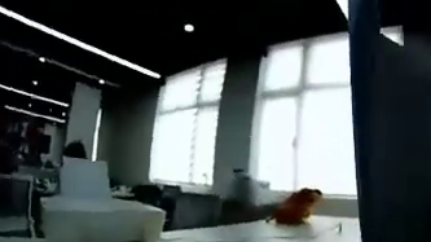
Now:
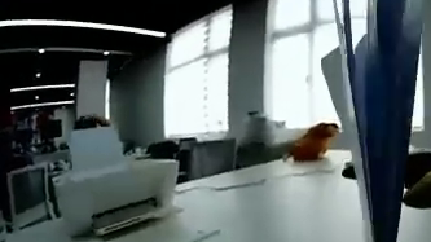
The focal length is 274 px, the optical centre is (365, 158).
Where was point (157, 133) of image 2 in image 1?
[142, 175]
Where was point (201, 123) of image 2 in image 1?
[186, 173]
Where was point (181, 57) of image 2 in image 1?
[173, 103]
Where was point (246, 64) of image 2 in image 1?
[235, 120]
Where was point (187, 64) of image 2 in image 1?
[177, 110]
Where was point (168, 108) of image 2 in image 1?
[156, 151]
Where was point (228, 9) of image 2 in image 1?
[222, 63]
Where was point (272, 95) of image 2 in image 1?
[258, 154]
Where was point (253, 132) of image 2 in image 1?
[237, 190]
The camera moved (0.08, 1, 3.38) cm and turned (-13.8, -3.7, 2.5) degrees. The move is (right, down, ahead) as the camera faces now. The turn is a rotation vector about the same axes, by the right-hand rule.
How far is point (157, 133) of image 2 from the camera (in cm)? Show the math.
In image 1: (142, 175)
Lens distortion: too large to triangulate
Depth by eye ≈ 362.2 cm
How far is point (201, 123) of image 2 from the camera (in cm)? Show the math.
In image 1: (186, 173)
Lens distortion: too large to triangulate
Depth by eye ≈ 322.9 cm
